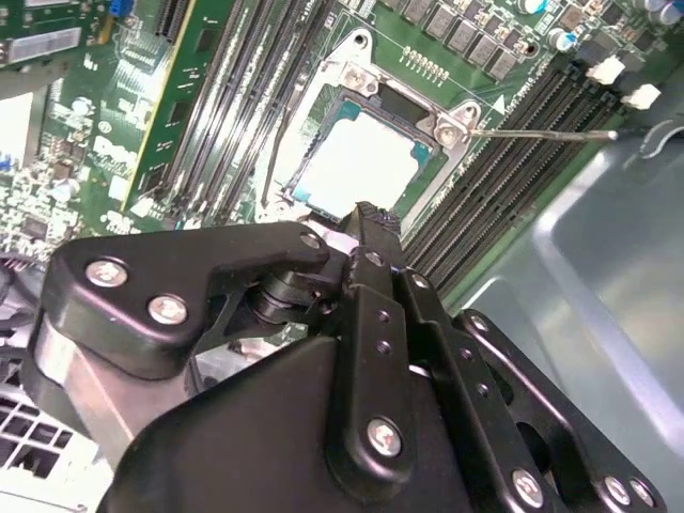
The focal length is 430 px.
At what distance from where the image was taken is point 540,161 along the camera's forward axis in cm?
19.6

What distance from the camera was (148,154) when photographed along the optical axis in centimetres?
16.6

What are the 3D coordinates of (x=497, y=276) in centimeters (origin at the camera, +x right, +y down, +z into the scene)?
(8.3, 1.1, 22.4)

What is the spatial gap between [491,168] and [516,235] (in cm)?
4.2

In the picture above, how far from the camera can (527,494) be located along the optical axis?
0.065 metres

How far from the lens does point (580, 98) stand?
6.99 inches

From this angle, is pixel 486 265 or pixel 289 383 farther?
pixel 486 265

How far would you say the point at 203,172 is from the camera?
19.9cm

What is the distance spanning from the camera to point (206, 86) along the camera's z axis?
176 millimetres

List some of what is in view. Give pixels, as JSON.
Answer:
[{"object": "thin locking lever", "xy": [546, 135]}]

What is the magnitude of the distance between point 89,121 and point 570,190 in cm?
22.6

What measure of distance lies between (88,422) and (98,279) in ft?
0.073

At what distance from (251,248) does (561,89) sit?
0.154m

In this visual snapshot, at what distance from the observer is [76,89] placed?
181 mm

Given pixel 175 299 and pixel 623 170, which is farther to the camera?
pixel 623 170

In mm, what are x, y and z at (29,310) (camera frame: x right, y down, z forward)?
(-180, 32, 243)

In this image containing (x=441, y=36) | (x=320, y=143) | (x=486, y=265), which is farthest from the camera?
(x=486, y=265)

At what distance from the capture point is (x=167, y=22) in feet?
0.518
